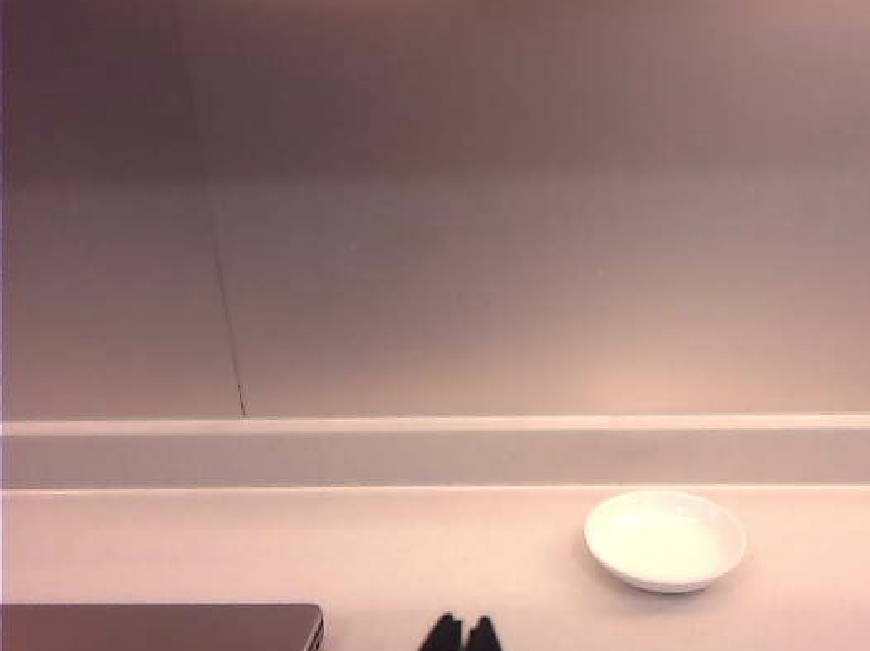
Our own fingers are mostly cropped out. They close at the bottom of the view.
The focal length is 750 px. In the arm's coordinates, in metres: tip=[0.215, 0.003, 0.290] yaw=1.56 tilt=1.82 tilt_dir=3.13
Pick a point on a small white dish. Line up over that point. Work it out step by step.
Small white dish: at (667, 541)
Where the gripper would land: below the image
Error right in the image ≈ 0.084 m
Error up in the image ≈ 0.365 m
Image right, in the arm's axes = (cos(yaw), sin(yaw)) = (cos(1.56), sin(1.56)) = (0.011, 1.000)
Image up, in the arm's axes = (-sin(yaw), cos(yaw)) = (-1.000, 0.011)
Move = error right * image right + error up * image up = 0.084 * (0.011, 1.000) + 0.365 * (-1.000, 0.011) = (-0.364, 0.088) m
New position = tip + move = (0.215, 0.003) + (-0.364, 0.088) = (-0.149, 0.091) m
Length of the move = sqrt((-0.364)^2 + 0.088^2) = 0.374 m
Lined up before the move (within 0.02 m)? 0.374 >= 0.02, so no
